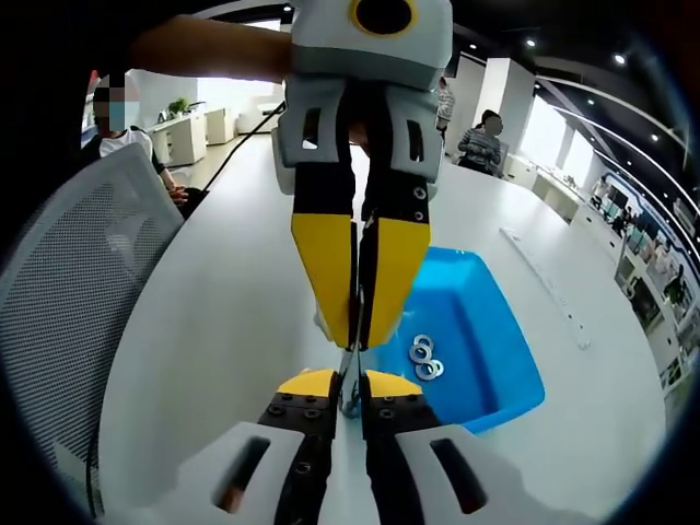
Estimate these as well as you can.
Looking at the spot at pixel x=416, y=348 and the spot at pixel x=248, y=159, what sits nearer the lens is the spot at pixel x=416, y=348.
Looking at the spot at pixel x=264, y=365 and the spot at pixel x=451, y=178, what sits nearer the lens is the spot at pixel x=264, y=365.
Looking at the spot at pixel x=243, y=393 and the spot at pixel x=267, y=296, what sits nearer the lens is the spot at pixel x=243, y=393.
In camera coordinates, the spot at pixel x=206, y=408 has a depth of 12.2 centimetres.
